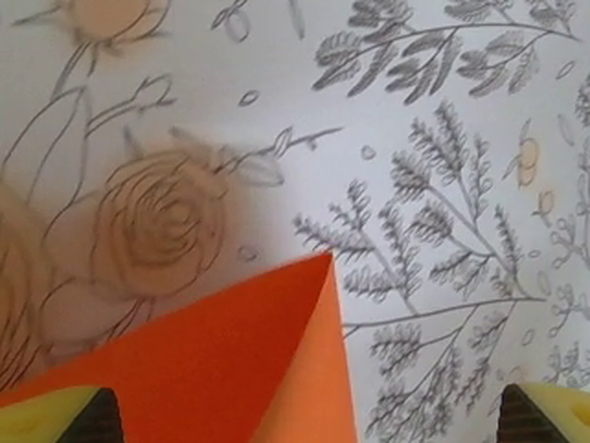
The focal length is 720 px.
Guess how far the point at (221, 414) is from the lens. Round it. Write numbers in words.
Thirteen centimetres
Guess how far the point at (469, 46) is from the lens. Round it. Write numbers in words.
Eighteen centimetres
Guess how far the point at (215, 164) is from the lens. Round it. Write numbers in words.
Thirteen centimetres
